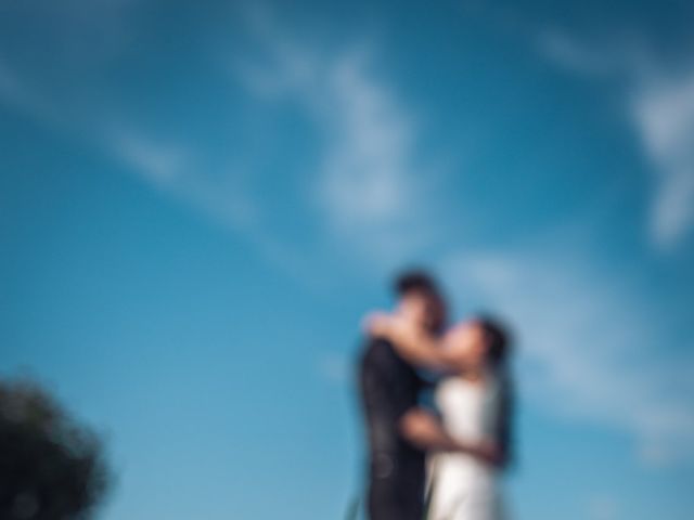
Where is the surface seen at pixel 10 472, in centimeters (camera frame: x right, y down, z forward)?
(-1338, 847, 2442)

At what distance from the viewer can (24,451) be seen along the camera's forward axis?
24547mm

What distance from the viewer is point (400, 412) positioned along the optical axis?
3875 millimetres

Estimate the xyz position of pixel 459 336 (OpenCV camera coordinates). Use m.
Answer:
(0.82, 0.56, 4.48)

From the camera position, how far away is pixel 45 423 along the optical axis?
2559 centimetres

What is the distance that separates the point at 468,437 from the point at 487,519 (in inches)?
20.4

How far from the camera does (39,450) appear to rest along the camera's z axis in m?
24.8

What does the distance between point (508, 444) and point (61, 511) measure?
25.8m

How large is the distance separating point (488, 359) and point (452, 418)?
51 cm

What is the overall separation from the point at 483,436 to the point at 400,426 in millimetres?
640

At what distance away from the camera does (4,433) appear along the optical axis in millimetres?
24297

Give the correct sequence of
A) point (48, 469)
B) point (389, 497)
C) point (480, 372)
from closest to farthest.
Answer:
1. point (389, 497)
2. point (480, 372)
3. point (48, 469)

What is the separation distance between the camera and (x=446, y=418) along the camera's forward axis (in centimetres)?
433

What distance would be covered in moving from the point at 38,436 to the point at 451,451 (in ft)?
84.8

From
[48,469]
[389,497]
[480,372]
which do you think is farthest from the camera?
[48,469]

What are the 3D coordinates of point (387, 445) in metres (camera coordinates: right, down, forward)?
(0.25, 1.16, 3.82)

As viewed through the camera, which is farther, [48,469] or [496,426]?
[48,469]

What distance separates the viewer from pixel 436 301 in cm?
447

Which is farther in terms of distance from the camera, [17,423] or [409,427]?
[17,423]

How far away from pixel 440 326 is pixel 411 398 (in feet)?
2.35

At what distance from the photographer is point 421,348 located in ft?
13.7

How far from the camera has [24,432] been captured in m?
24.8
